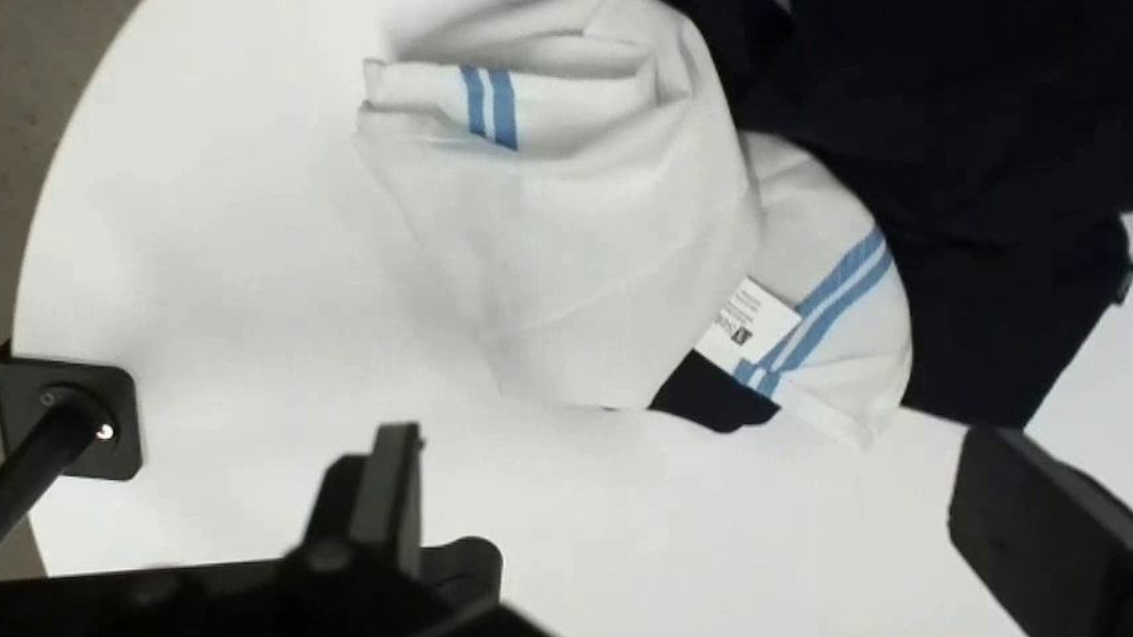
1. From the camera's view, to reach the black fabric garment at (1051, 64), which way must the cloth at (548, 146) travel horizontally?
right
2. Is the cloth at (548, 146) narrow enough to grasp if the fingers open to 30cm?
yep
